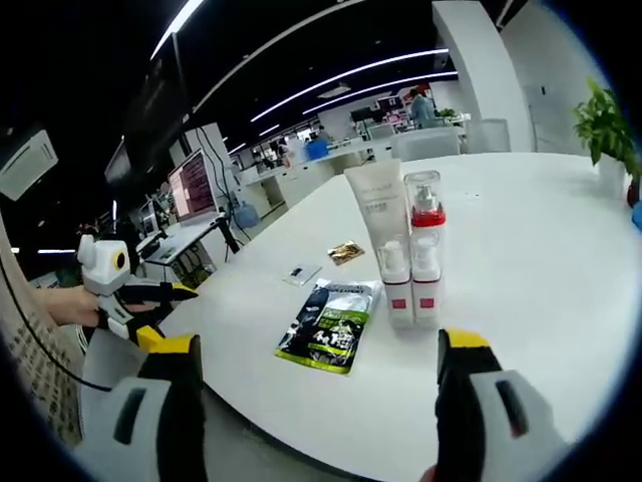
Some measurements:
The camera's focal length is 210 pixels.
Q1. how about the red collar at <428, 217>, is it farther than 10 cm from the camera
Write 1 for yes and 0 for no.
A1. 1

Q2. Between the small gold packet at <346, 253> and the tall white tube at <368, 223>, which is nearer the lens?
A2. tall white tube

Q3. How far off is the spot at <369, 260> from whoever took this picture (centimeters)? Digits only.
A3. 38.3

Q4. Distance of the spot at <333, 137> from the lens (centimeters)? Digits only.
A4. 532.5

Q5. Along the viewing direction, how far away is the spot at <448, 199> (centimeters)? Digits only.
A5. 47.3

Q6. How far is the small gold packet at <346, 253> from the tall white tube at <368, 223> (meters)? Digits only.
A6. 0.209

